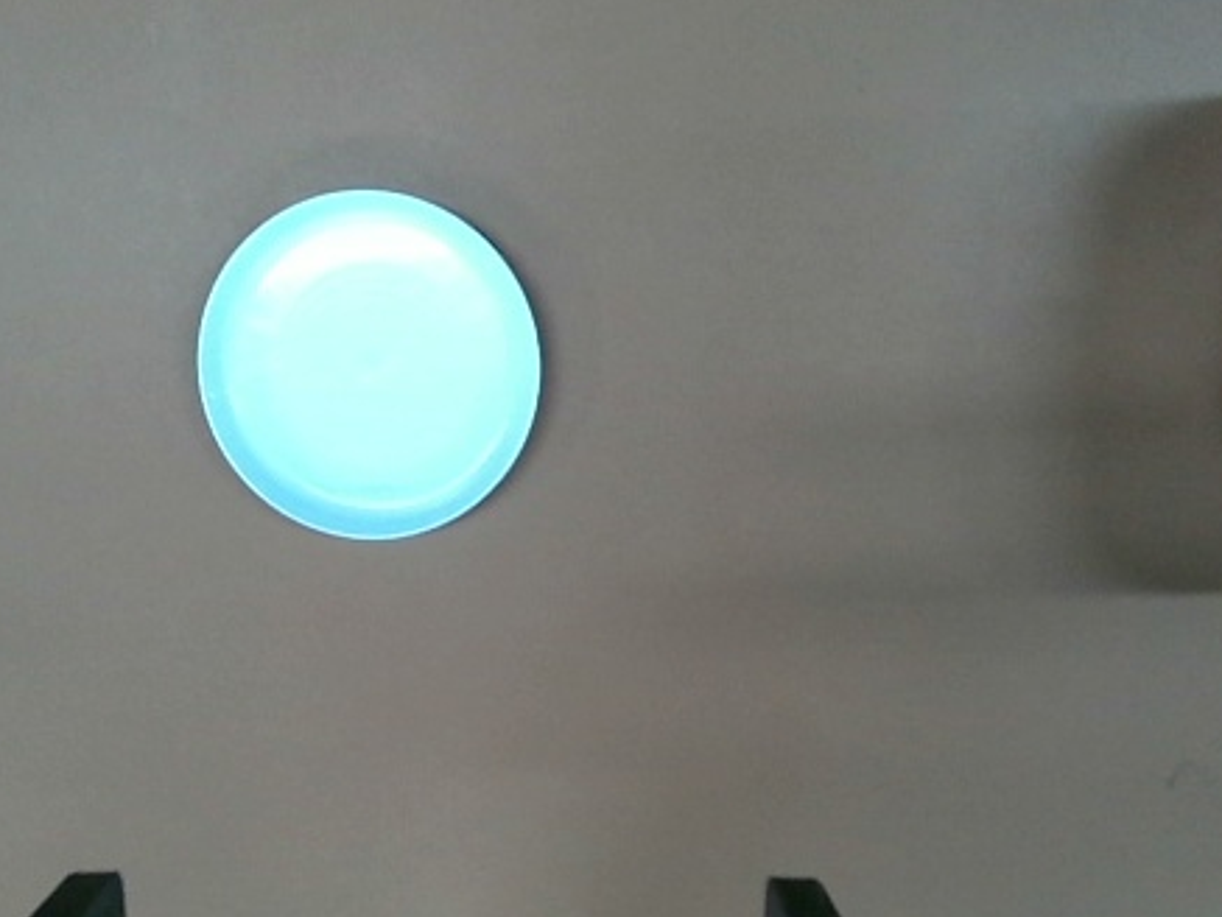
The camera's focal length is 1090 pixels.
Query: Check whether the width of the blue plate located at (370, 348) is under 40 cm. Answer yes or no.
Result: yes
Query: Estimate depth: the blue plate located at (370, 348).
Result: about 0.589 m
